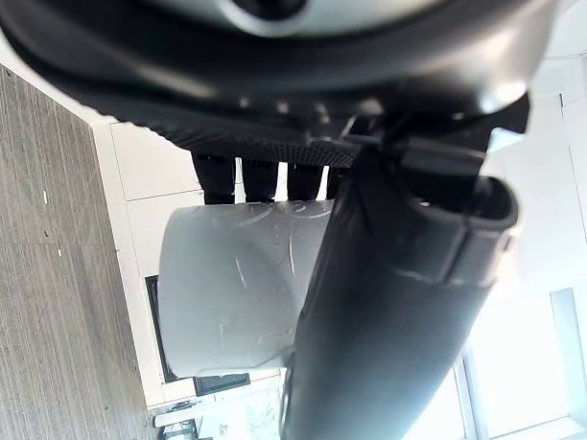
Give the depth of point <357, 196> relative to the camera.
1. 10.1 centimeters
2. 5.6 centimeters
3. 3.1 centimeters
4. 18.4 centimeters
2.
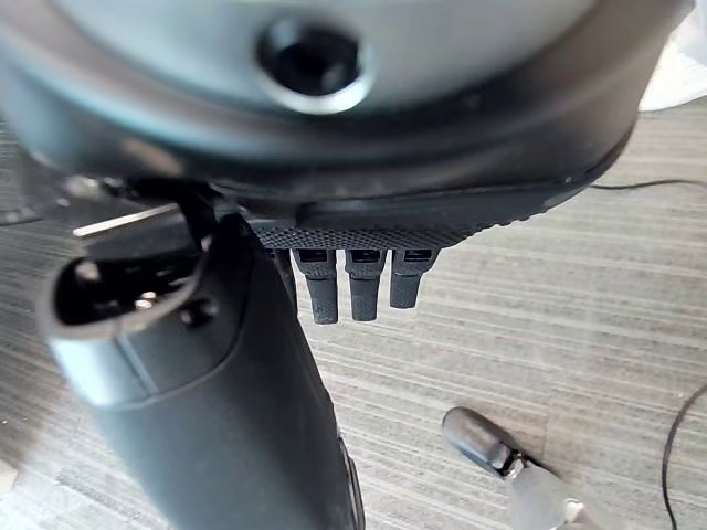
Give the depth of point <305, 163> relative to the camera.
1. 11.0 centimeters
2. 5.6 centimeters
2.
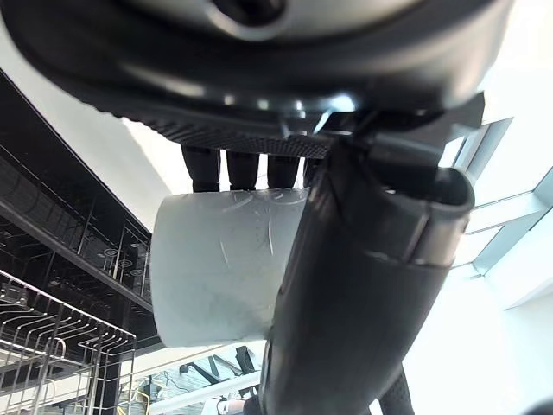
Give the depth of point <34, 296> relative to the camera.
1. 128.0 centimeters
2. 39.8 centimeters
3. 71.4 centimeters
2.
